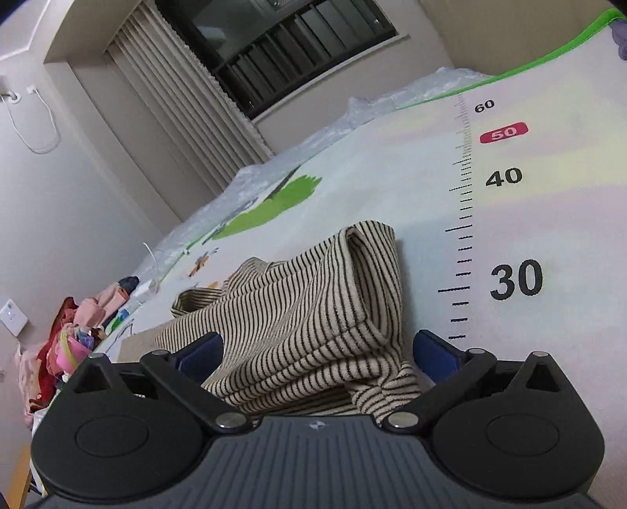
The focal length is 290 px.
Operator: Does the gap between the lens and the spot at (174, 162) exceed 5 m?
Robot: No.
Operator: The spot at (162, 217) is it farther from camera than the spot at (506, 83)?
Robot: Yes.
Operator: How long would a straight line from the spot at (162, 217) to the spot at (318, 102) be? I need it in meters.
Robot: 1.36 m.
